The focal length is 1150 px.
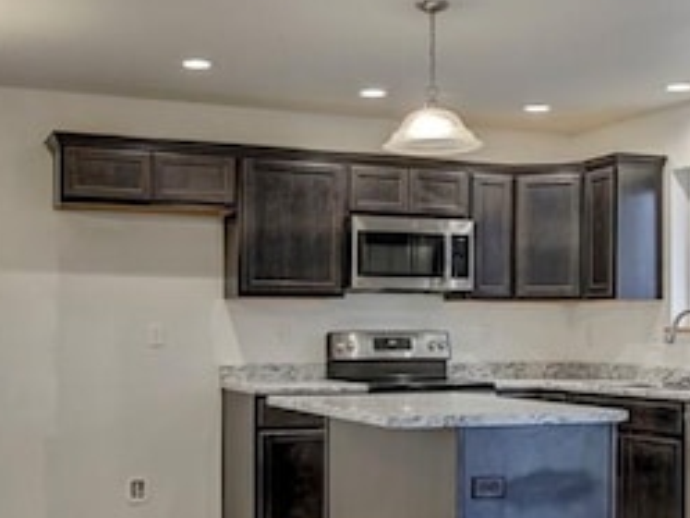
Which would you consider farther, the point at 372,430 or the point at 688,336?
the point at 688,336

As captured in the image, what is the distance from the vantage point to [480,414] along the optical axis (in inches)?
147

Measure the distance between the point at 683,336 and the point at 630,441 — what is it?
3.09ft

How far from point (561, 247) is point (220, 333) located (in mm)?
2063

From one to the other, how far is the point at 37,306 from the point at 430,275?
2164mm

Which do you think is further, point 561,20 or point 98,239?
point 98,239

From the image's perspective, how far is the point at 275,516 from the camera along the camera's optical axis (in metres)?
5.78

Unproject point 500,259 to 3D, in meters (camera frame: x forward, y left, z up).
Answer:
(6.78, -0.92, 0.00)

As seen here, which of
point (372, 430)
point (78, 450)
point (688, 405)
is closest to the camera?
point (372, 430)

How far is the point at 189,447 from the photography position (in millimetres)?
6295

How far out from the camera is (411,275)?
6.52m

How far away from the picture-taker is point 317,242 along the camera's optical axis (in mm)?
6314

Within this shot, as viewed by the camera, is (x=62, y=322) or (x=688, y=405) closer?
(x=688, y=405)

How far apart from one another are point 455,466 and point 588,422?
1.65 ft

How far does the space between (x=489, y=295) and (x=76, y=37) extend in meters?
2.89

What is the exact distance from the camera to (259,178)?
20.4ft

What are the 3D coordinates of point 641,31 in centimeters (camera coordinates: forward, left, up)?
(487, -125, 95)

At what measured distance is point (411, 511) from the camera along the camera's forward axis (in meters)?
3.99

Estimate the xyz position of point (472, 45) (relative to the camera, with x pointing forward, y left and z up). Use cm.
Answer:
(509, -56, 93)

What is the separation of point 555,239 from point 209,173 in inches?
82.6

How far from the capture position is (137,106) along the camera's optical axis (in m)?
6.33

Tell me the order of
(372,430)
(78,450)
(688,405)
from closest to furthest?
(372,430), (688,405), (78,450)

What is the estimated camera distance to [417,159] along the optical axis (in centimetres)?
658
